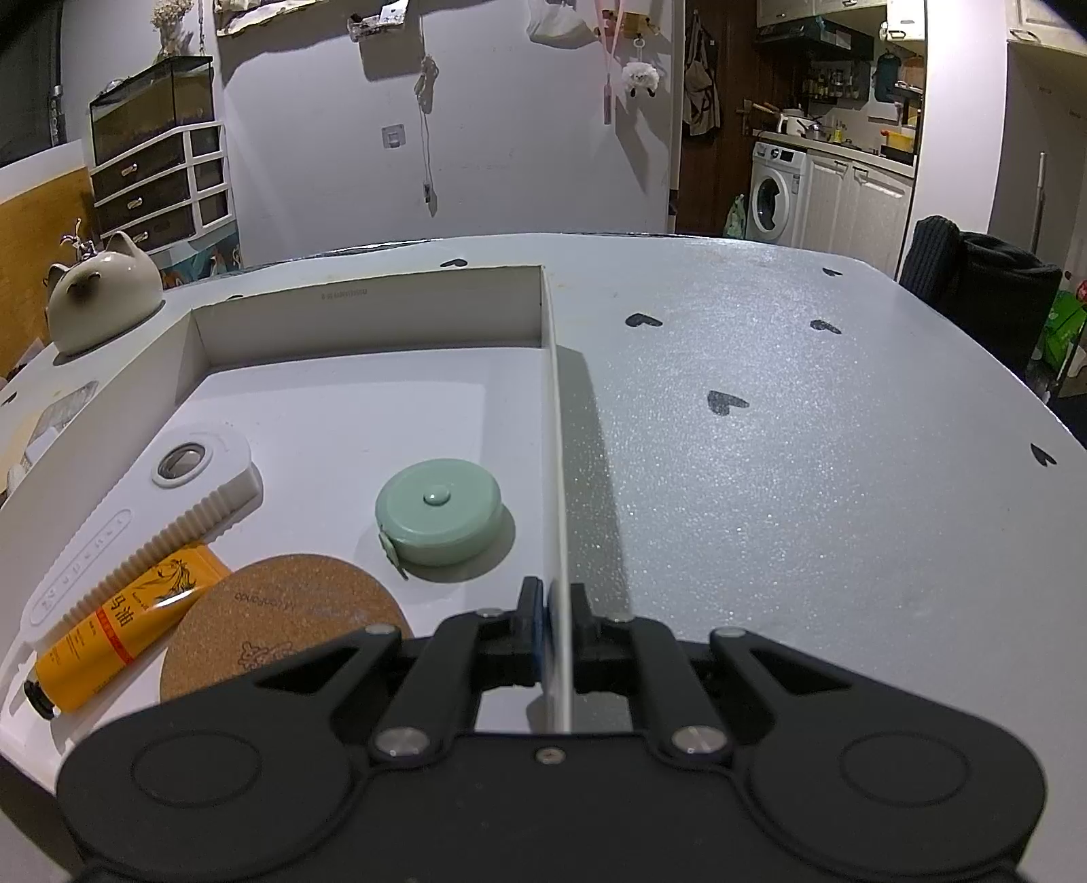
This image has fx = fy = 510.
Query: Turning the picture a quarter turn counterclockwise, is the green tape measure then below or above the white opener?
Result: above
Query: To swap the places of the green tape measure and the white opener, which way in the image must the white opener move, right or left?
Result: right
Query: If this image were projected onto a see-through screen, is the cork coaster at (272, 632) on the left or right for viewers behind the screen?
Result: right
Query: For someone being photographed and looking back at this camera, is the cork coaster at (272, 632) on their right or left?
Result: right
